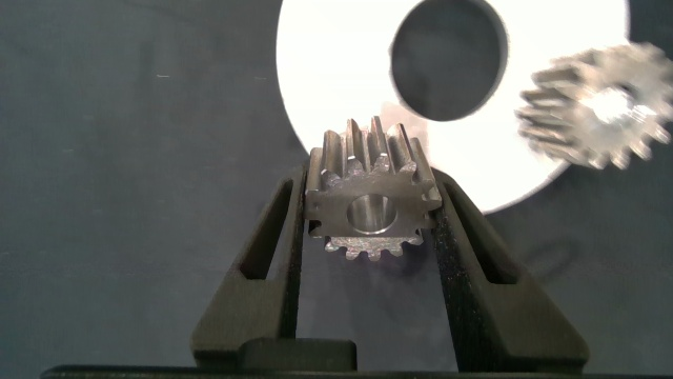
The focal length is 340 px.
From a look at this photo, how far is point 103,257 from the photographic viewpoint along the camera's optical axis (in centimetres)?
17.0

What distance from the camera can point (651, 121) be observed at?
119 millimetres

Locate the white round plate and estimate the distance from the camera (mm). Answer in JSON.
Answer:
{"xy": [337, 63], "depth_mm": 142}

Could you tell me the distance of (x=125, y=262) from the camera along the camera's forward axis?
171 mm

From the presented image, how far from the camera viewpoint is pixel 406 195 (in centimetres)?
10.3

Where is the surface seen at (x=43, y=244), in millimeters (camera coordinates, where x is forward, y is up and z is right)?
(169, -28, -147)

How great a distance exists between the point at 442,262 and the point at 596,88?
0.273 ft

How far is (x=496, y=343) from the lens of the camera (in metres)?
0.065

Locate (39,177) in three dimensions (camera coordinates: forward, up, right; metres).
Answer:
(0.161, 0.006, -0.141)

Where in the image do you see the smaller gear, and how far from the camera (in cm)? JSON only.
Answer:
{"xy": [370, 208], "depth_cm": 11.2}

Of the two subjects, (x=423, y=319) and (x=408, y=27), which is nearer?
(x=408, y=27)

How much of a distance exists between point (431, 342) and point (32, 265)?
0.689 feet

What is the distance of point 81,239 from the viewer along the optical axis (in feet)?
0.552

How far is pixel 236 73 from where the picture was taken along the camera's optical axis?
0.484 ft

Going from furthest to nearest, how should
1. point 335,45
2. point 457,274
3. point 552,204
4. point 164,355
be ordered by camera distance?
1. point 164,355
2. point 552,204
3. point 335,45
4. point 457,274

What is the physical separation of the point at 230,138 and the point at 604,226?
18.2 centimetres

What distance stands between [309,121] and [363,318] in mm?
104

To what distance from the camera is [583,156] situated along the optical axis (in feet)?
0.410

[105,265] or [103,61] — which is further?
[105,265]
